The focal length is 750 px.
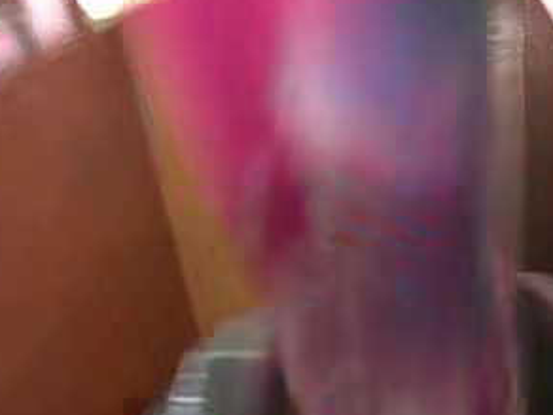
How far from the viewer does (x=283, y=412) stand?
2.97 inches

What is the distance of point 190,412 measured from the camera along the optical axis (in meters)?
0.068

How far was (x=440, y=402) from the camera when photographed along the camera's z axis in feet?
0.226

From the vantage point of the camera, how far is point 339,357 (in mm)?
69

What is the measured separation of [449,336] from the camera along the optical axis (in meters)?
0.066
